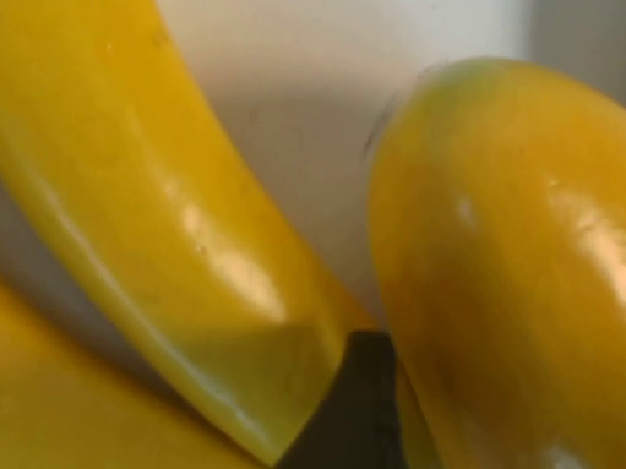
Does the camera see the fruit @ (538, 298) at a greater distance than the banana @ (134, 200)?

no

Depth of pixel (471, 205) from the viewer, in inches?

about 4.0 in

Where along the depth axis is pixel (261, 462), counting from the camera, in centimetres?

about 14.3 cm

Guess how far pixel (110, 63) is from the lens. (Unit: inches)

about 4.6 in

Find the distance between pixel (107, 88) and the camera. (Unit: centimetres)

about 11.7 cm

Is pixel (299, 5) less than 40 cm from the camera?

yes

